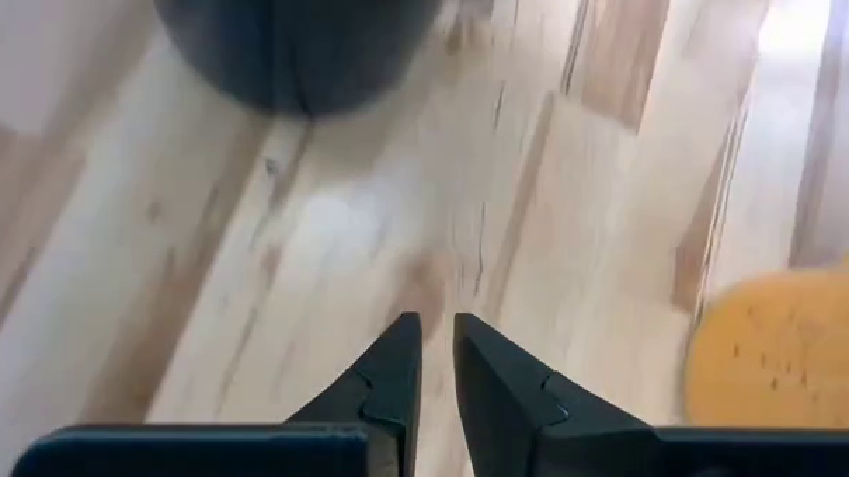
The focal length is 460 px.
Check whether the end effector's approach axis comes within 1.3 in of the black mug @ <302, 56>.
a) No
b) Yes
a
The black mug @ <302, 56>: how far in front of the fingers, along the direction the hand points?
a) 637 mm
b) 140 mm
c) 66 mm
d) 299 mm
c
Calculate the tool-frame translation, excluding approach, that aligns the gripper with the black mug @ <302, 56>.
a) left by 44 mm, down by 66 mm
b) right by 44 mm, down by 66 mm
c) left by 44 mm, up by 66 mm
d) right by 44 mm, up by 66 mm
c
